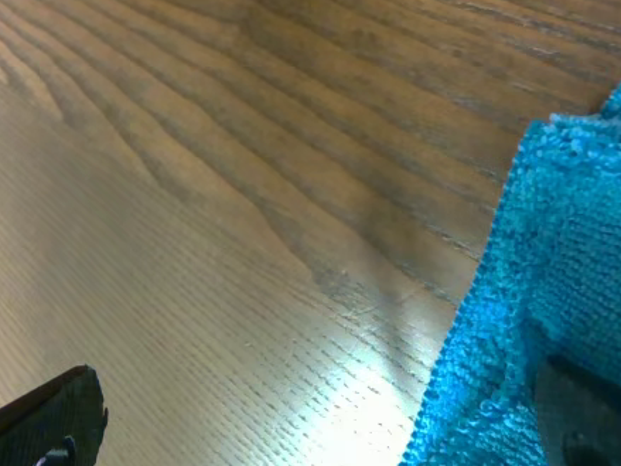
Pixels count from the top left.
Left/right offset of the cloth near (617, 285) with respect to the end effector? Reply in plain English.
I'd say 6.6 centimeters to the right.
Is the gripper going to be short of the cloth even after moving 3 centimeters in the direction it points? True or false?
False.
From the wrist camera's point of view, how high or low is the cloth relative to the gripper's aim? Reply in plain English.
Go 2.0 centimeters up.
